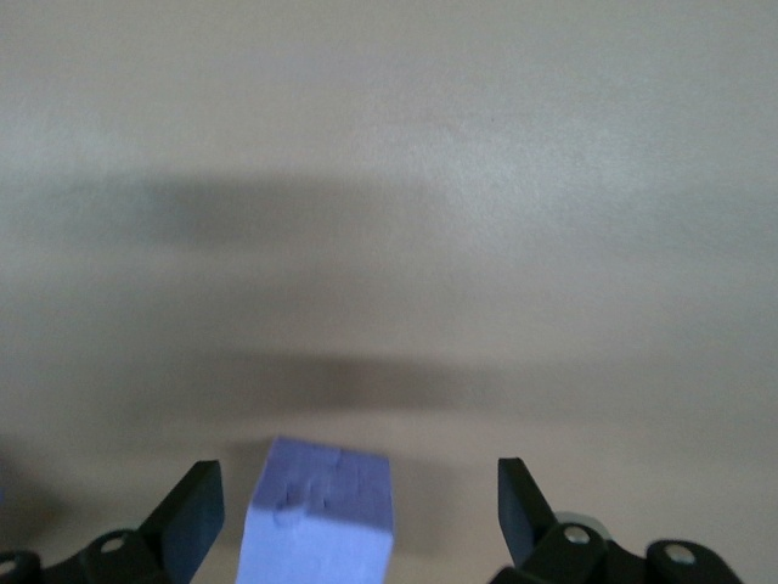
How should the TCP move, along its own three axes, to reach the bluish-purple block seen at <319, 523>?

Go 1.9 centimeters to the left, 3.9 centimeters down and 2.7 centimeters forward.

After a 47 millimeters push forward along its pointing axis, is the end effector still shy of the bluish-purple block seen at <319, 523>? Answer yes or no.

No

